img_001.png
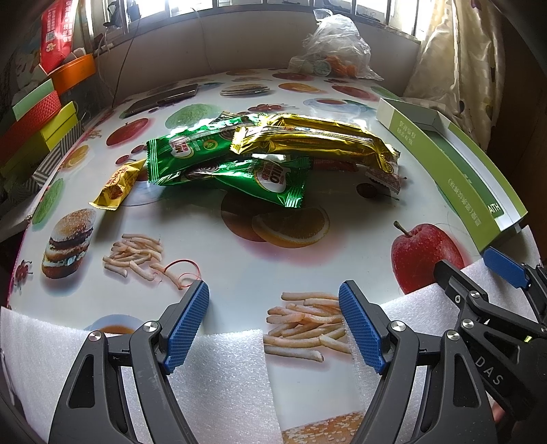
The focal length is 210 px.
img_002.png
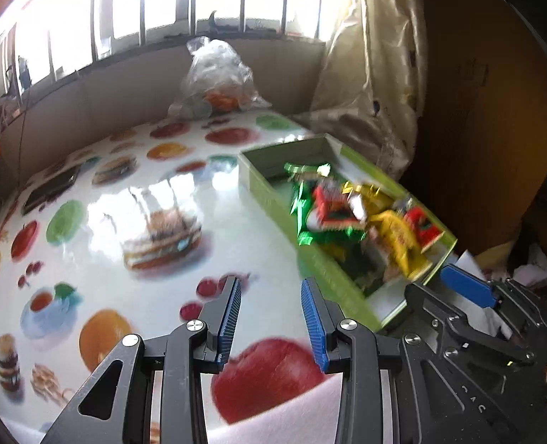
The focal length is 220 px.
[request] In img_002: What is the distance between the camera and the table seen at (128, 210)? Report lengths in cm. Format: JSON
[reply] {"value_cm": 23.4}
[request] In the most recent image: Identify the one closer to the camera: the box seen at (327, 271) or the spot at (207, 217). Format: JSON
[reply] {"value": "box seen at (327, 271)"}
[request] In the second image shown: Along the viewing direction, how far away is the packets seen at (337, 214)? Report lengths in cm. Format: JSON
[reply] {"value_cm": 16.9}
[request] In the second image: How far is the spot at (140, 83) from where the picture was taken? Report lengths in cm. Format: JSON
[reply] {"value_cm": 40.7}
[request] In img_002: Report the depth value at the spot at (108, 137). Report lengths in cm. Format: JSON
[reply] {"value_cm": 41.3}
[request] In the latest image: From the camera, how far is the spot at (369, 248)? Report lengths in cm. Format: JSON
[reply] {"value_cm": 19.6}
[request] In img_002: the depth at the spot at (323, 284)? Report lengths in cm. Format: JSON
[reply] {"value_cm": 17.8}
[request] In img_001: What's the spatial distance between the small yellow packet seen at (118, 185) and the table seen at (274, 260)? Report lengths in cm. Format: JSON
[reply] {"value_cm": 15.7}
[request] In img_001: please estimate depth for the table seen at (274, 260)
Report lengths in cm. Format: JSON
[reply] {"value_cm": 13.3}
